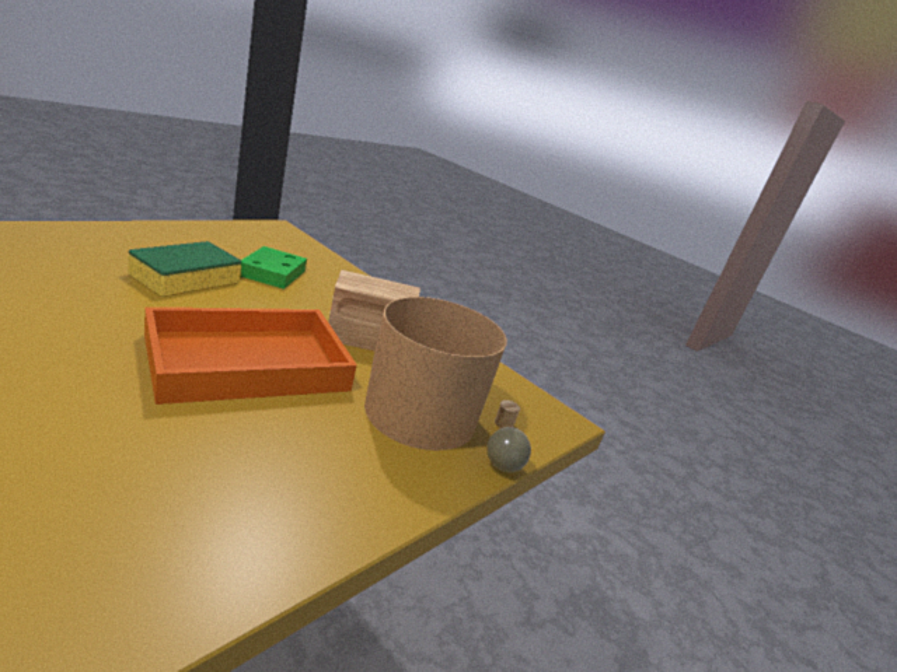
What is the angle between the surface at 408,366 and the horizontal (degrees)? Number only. 89
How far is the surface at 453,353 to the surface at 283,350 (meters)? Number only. 0.190
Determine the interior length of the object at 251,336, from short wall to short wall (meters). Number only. 0.174
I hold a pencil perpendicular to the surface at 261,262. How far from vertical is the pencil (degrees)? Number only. 5
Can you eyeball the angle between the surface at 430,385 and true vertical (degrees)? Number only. 1
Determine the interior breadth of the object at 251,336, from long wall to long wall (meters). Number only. 0.116
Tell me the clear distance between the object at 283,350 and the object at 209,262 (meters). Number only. 0.092
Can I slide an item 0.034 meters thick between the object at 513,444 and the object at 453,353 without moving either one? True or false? false
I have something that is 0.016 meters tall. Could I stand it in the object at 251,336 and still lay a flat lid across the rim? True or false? true
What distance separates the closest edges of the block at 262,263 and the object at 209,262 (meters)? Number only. 0.011
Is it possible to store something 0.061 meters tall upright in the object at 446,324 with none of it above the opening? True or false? true
